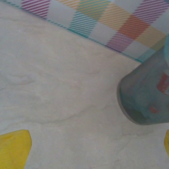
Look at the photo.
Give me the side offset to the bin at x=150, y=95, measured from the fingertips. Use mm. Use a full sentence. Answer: Centering the tool tip on the bin at x=150, y=95 calls for a sideways translation of 151 mm right.
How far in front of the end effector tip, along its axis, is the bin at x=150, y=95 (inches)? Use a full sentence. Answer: Depth-wise, along the approach, the bin at x=150, y=95 lies in front of the fingers by 11 in.
